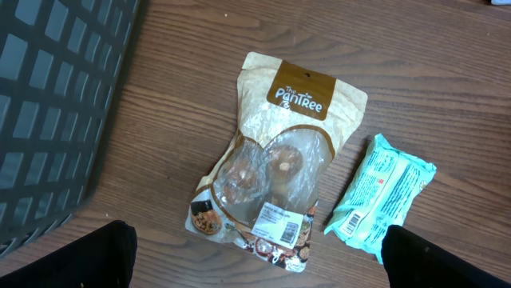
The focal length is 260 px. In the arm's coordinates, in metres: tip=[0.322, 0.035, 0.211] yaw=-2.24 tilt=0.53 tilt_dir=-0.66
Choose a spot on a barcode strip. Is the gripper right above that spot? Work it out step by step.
Barcode strip: pixel (291, 227)
Going straight down, the gripper lands at: (256, 189)
Gap right in the image ≈ 0.038 m
Gap up in the image ≈ -0.040 m
Image right, in the arm's axes = (cos(yaw), sin(yaw)) = (cos(-2.24), sin(-2.24)) = (-0.620, -0.784)
Image up, in the arm's axes = (-sin(yaw), cos(yaw)) = (0.784, -0.620)
Move = gap right × image right + gap up × image up = 0.038 × (-0.620, -0.784) + (-0.040) × (0.784, -0.620) = (-0.055, -0.005) m
New position = tip + move = (0.322, 0.035) + (-0.055, -0.005) = (0.267, 0.030) m
Length of the move = √((-0.055)² + (-0.005)²) = 0.055 m
Lined up (within 0.02 m)? 0.055 ≥ 0.02, so no
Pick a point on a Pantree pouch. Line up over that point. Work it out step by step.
Pantree pouch: pixel (252, 209)
Going straight down, the gripper lands at: (256, 189)
Gap right in the image ≈ -0.005 m
Gap up in the image ≈ -0.022 m
Image right, in the arm's axes = (cos(yaw), sin(yaw)) = (cos(-2.24), sin(-2.24)) = (-0.620, -0.784)
Image up, in the arm's axes = (-sin(yaw), cos(yaw)) = (0.784, -0.620)
Move = gap right × image right + gap up × image up = -0.005 × (-0.620, -0.784) + (-0.022) × (0.784, -0.620) = (-0.014, 0.018) m
New position = tip + move = (0.322, 0.035) + (-0.014, 0.018) = (0.308, 0.053) m
Length of the move = √((-0.014)² + 0.018²) = 0.023 m
Already lined up (within 0.02 m)? 0.023 ≥ 0.02, so no
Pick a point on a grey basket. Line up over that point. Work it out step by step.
Grey basket: pixel (68, 40)
Going straight down, the gripper lands at: (256, 189)
Gap right in the image ≈ -0.143 m
Gap up in the image ≈ 0.118 m
Image right, in the arm's axes = (cos(yaw), sin(yaw)) = (cos(-2.24), sin(-2.24)) = (-0.620, -0.784)
Image up, in the arm's axes = (-sin(yaw), cos(yaw)) = (0.784, -0.620)
Move = gap right × image right + gap up × image up = -0.143 × (-0.620, -0.784) + 0.118 × (0.784, -0.620) = (0.181, 0.039) m
New position = tip + move = (0.322, 0.035) + (0.181, 0.039) = (0.503, 0.074) m
Length of the move = √(0.181² + 0.039²) = 0.185 m
Already lined up (within 0.02 m)? 0.185 ≥ 0.02, so no
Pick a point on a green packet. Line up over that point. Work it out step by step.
Green packet: pixel (394, 174)
Going straight down, the gripper lands at: (256, 189)
Gap right in the image ≈ 0.151 m
Gap up in the image ≈ 0.016 m
Image right, in the arm's axes = (cos(yaw), sin(yaw)) = (cos(-2.24), sin(-2.24)) = (-0.620, -0.784)
Image up, in the arm's axes = (-sin(yaw), cos(yaw)) = (0.784, -0.620)
Move = gap right × image right + gap up × image up = 0.151 × (-0.620, -0.784) + 0.016 × (0.784, -0.620) = (-0.081, -0.128) m
New position = tip + move = (0.322, 0.035) + (-0.081, -0.128) = (0.241, -0.093) m
Length of the move = √((-0.081)² + (-0.128)²) = 0.151 m
Already lined up (within 0.02 m)? 0.151 ≥ 0.02, so no
